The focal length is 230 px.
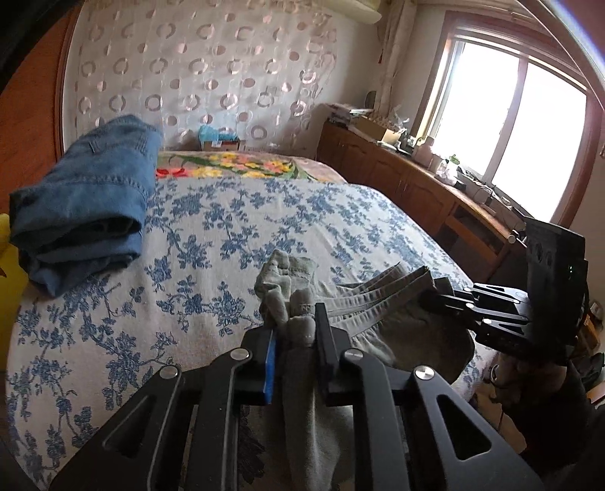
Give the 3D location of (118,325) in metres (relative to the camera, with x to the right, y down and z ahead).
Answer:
(-0.155, 0.061, 0.152)

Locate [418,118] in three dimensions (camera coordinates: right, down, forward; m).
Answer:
(1.039, -1.165, 1.543)

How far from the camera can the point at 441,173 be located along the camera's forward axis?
4.185 ft

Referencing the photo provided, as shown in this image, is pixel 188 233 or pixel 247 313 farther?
pixel 188 233

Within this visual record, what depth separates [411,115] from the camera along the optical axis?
1595 millimetres

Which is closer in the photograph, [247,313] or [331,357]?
[331,357]

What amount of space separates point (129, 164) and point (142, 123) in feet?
0.570

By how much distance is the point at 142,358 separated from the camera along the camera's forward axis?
0.141m

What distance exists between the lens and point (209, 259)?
0.243 m

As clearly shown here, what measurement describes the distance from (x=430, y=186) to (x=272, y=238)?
1.357 meters

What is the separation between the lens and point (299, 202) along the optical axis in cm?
39.5

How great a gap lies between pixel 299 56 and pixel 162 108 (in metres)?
1.229

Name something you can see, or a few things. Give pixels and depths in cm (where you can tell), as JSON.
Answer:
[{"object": "blue-flowered spread", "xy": [242, 226], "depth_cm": 30.2}, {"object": "window", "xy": [510, 124]}, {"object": "wooden cabinet", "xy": [416, 189], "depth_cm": 135.8}]

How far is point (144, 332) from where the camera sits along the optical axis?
0.158 m

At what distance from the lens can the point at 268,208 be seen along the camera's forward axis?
35.4cm

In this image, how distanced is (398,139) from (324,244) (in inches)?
71.11

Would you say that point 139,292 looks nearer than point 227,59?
Yes

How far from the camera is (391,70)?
4.952 ft
